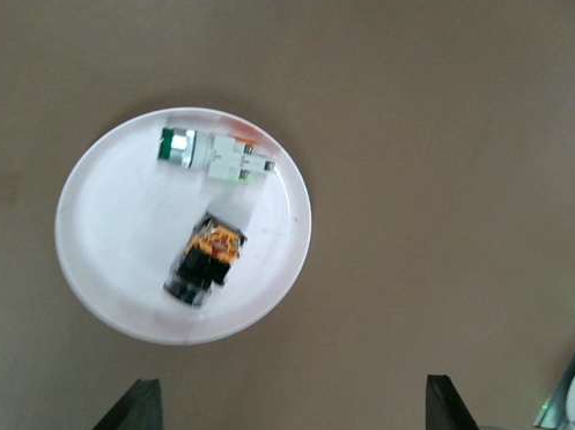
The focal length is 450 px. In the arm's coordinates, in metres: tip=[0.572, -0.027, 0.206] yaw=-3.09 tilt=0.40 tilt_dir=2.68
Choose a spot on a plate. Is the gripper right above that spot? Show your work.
Plate: at (130, 207)
Spot straight below the gripper: (221, 234)
Gap right in the picture ≈ -0.062 m
Gap up in the picture ≈ 0.022 m
Picture right, in the arm's axes = (cos(yaw), sin(yaw)) = (cos(-3.09), sin(-3.09)) = (-0.999, -0.052)
Picture up, in the arm's axes = (-sin(yaw), cos(yaw)) = (0.052, -0.999)
Move = gap right * picture right + gap up * picture up = -0.062 * (-0.999, -0.052) + 0.022 * (0.052, -0.999) = (0.063, -0.019) m
Goal = tip + move = (0.572, -0.027) + (0.063, -0.019) = (0.635, -0.046) m
Length of the move = sqrt(0.063^2 + (-0.019)^2) = 0.066 m
Lined up (within 0.02 m)? 0.066 >= 0.02, so no
